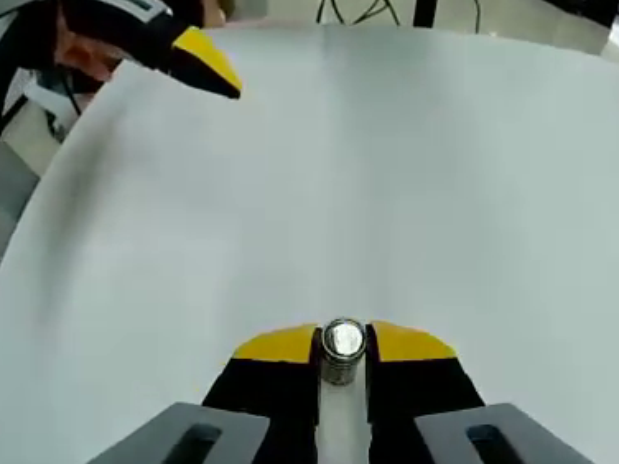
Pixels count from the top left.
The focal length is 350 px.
distance from the surface at (x=255, y=316) to the surface at (x=593, y=204) (cm) ... 26.1
which nearer the surface at (x=474, y=78) vs the surface at (x=593, y=204) ... surface at (x=593, y=204)
the surface at (x=590, y=127) depth value (cm) ... 27.1
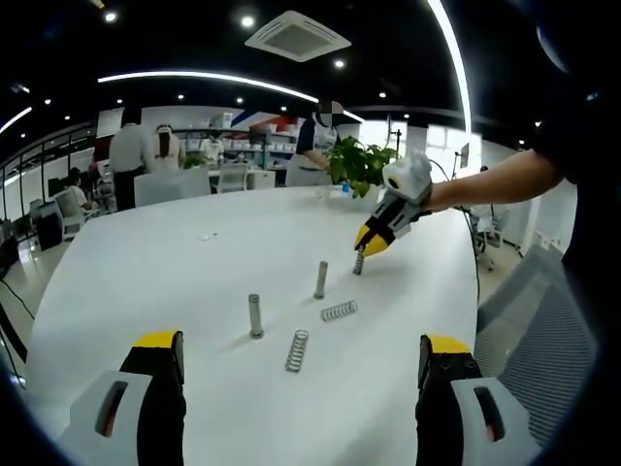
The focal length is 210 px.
distance from the surface at (x=213, y=113) to the surface at (x=355, y=350) (cm) ... 539.4
which nearer the surface at (x=382, y=280) vs the surface at (x=461, y=122) ... surface at (x=382, y=280)
the surface at (x=259, y=93) depth value (cm) ... 417.5
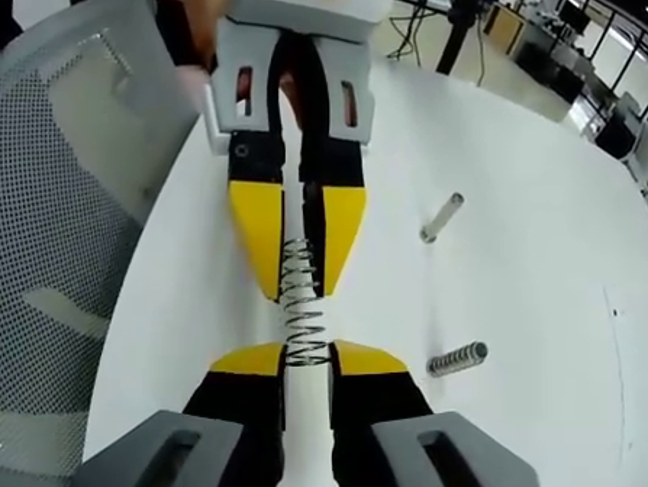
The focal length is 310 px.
distance from the surface at (x=351, y=221) to the surface at (x=521, y=226) (cm) ... 30.2
which nearer the surface at (x=521, y=226) vs the surface at (x=497, y=42) ... surface at (x=521, y=226)
the surface at (x=113, y=383) depth value (cm) ... 15.6
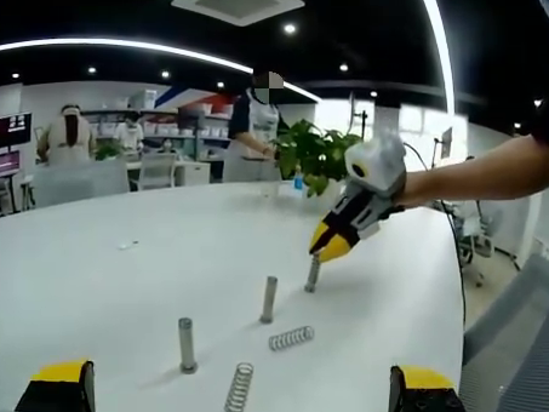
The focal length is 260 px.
distance from the surface at (x=440, y=218) to the surface at (x=199, y=211) (cm) ... 126.5
which nearer the surface at (x=274, y=50) vs the surface at (x=199, y=211) ... surface at (x=199, y=211)
the surface at (x=295, y=370) depth value (cm) ... 20.7
